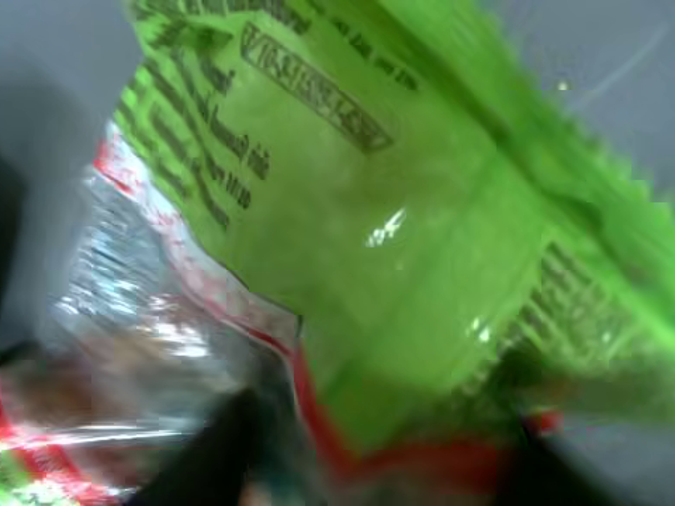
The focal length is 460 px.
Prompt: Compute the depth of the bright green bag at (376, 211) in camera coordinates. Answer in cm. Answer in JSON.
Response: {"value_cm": 8.5}

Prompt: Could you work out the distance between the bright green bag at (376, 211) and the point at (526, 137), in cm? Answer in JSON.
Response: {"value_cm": 3.2}

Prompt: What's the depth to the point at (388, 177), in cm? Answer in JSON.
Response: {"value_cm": 8.4}

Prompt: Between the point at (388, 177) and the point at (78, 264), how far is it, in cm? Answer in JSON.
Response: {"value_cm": 7.1}

